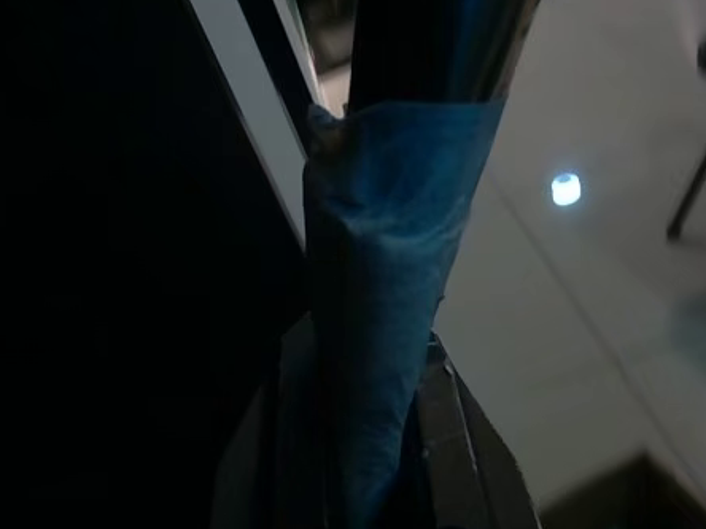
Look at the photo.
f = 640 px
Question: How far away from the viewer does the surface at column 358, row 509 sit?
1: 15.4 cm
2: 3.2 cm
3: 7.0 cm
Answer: 3

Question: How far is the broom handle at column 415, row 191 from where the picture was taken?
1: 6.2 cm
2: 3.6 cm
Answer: 1

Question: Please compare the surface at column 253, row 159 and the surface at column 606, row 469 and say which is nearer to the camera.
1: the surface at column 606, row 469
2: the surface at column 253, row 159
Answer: 2

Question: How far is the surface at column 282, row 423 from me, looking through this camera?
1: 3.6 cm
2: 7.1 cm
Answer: 2

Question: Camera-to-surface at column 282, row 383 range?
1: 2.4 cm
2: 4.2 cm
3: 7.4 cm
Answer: 3

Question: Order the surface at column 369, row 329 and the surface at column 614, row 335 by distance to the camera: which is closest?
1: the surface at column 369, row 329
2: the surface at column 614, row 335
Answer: 1

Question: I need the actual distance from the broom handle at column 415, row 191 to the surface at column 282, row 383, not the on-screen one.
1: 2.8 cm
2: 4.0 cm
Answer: 1

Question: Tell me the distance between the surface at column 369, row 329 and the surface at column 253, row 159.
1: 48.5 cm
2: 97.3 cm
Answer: 1

